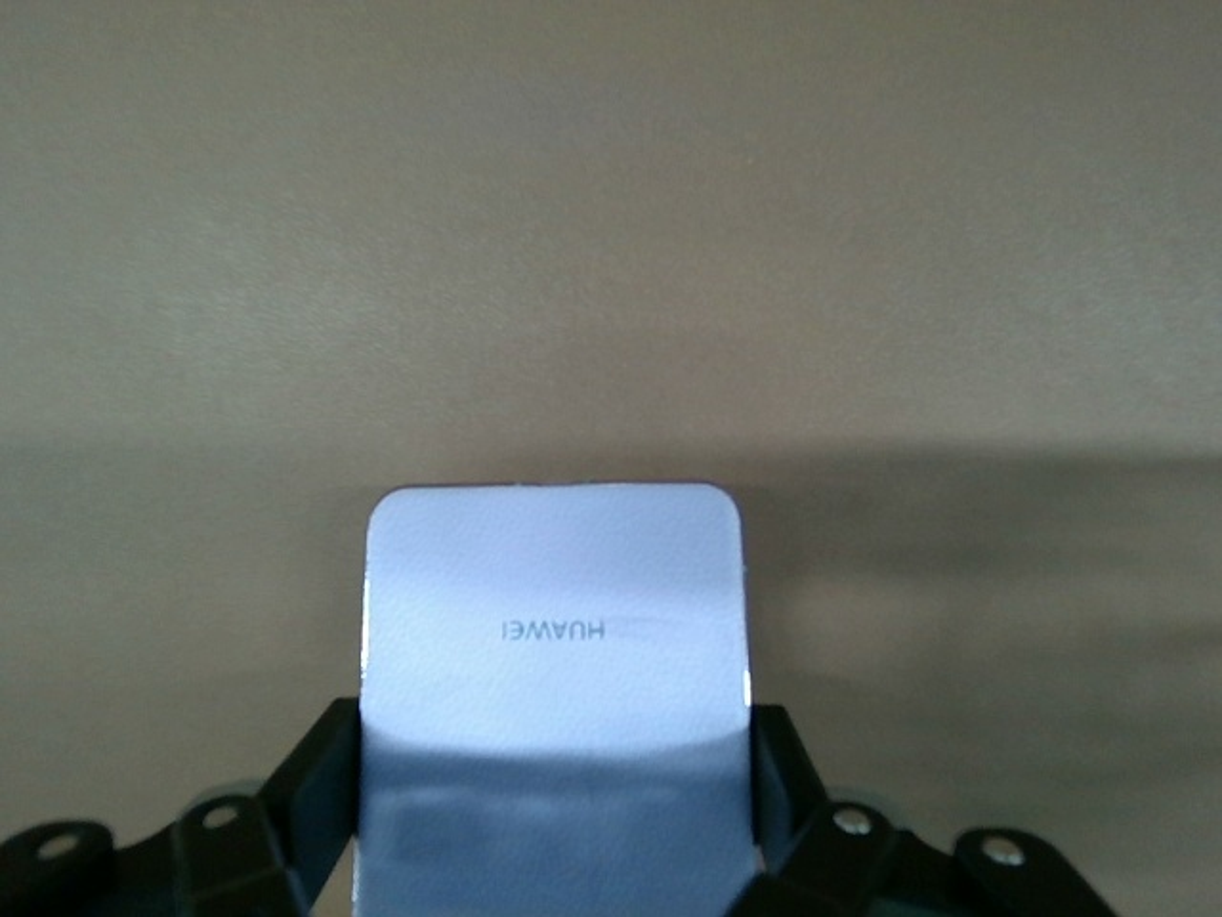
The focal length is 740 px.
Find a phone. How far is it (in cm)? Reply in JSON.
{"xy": [558, 677], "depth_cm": 14.0}
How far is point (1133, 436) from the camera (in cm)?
17.0
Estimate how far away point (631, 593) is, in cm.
14.3
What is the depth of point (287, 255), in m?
0.170
